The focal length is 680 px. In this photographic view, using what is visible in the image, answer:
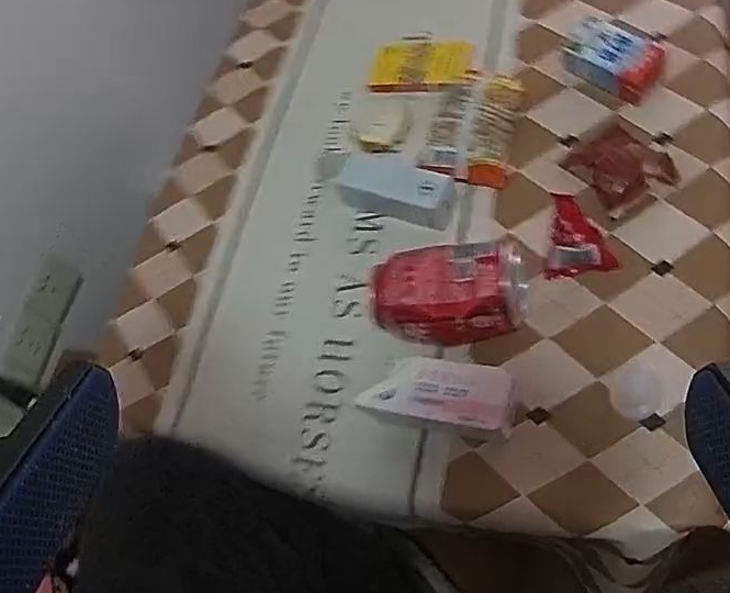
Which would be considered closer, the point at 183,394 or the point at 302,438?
the point at 302,438

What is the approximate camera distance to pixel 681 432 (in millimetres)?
410

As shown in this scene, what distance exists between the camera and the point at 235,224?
627mm

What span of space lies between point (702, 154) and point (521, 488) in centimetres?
28.9

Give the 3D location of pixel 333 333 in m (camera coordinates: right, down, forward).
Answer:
(-0.025, 0.029, 0.540)

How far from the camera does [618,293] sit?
1.524 ft

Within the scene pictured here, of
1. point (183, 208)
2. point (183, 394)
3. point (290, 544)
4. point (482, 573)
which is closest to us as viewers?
point (290, 544)

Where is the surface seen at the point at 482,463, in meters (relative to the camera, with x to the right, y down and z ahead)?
(0.079, 0.117, 0.455)

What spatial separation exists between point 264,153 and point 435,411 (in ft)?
1.061

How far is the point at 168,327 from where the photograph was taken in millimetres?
603

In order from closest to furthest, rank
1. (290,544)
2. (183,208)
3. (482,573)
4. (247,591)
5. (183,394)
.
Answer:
1. (247,591)
2. (290,544)
3. (183,394)
4. (183,208)
5. (482,573)

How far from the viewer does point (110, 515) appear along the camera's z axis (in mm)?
410

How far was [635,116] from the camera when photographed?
0.515 metres

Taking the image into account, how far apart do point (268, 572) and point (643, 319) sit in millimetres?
325

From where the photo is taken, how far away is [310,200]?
0.605m

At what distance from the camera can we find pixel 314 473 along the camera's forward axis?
0.497 m

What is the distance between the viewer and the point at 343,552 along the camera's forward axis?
1.873ft

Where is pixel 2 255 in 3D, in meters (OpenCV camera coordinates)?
(-0.473, -0.036, 0.798)

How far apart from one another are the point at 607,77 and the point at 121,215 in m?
0.753

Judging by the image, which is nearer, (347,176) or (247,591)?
(247,591)

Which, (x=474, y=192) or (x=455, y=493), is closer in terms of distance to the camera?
(x=455, y=493)

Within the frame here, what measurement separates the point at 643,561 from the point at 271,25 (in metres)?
0.664

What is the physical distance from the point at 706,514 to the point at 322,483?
0.270 m
